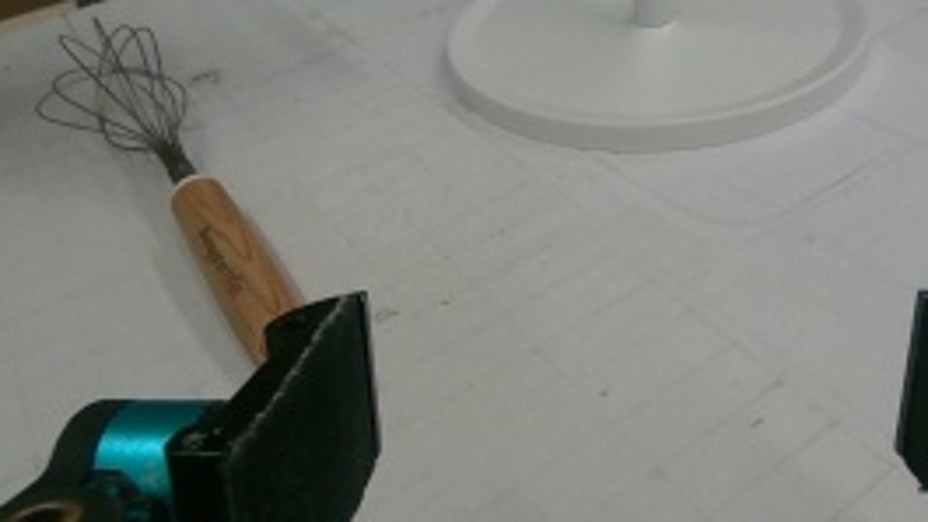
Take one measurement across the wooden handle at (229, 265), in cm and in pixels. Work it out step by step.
Real size ≈ 2.2 cm
Edges: (208, 279), (265, 245)
Size in pixels = sqrt((265 - 208)^2 + (279 - 245)^2) = 66 px
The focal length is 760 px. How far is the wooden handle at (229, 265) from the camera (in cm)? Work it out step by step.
Distance from the camera = focal length * real size / size in pixels = 760 * 2.2 / 66 = 25.3 cm
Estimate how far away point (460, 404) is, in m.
0.228
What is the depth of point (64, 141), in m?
0.375
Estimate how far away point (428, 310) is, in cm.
26.0
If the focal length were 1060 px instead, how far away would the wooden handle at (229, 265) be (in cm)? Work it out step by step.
Distance from the camera = focal length * real size / size in pixels = 1060 * 2.2 / 66 = 35.3 cm
